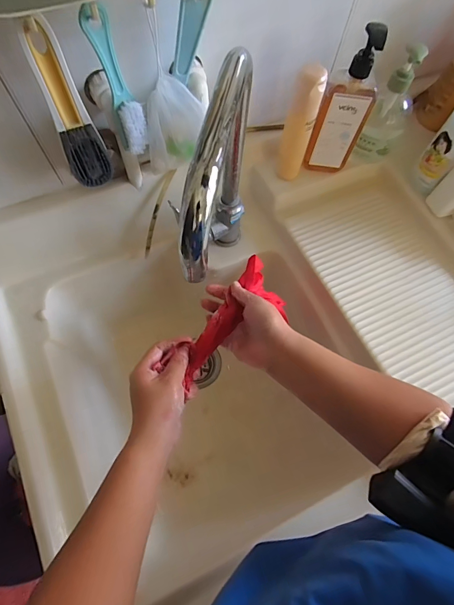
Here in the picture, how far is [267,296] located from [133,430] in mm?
239

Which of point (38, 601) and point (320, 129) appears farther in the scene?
point (320, 129)

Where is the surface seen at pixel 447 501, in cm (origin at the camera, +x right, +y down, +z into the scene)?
(18.4, 16.6, 27.9)

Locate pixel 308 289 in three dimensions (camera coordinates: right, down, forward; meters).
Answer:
(0.134, -0.021, 0.551)

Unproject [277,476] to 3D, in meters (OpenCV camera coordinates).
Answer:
(0.095, 0.331, 0.638)

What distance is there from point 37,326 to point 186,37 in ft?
1.414

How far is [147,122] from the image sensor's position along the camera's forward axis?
41.0 centimetres

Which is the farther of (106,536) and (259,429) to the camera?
(259,429)

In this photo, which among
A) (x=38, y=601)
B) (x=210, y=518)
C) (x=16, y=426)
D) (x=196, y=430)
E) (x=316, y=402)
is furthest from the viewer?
(x=196, y=430)

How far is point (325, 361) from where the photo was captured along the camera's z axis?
1.131 feet

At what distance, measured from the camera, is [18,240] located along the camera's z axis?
1.684 feet

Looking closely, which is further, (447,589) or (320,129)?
(320,129)

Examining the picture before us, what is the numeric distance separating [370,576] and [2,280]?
0.584 meters

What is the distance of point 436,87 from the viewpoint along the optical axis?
1.959ft

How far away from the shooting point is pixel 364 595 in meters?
0.224

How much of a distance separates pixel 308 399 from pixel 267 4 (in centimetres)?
52.8

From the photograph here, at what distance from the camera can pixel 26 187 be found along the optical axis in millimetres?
476

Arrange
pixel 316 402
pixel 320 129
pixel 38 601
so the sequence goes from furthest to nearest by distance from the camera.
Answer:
pixel 320 129 → pixel 316 402 → pixel 38 601

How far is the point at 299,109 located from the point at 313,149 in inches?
3.65

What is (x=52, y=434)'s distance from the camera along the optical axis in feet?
1.486

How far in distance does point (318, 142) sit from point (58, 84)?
0.366 m

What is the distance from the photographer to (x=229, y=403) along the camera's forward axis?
698 millimetres

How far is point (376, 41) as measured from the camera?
1.283ft
